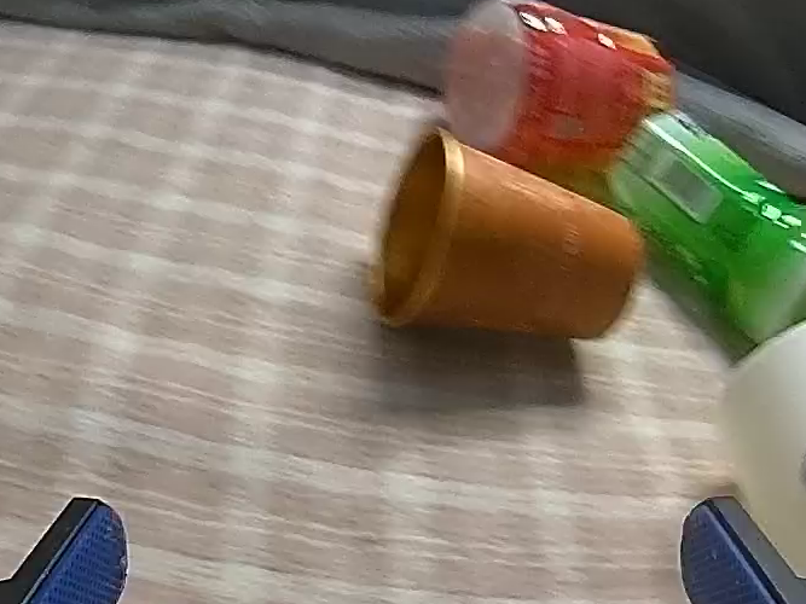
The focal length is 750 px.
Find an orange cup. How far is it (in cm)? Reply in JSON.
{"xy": [490, 245], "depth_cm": 23.3}
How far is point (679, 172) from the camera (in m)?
0.32
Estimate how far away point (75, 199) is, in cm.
27.2
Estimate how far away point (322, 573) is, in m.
0.19
